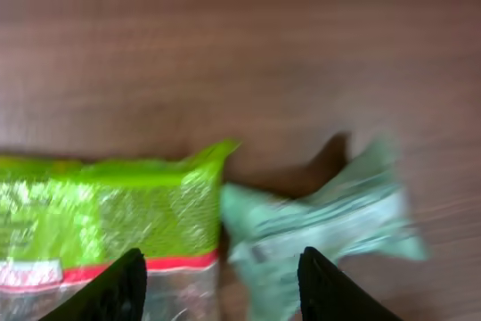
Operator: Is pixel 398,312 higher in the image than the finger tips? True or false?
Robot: false
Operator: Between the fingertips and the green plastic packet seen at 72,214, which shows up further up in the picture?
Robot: the green plastic packet seen at 72,214
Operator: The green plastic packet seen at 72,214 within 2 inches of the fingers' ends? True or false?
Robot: false
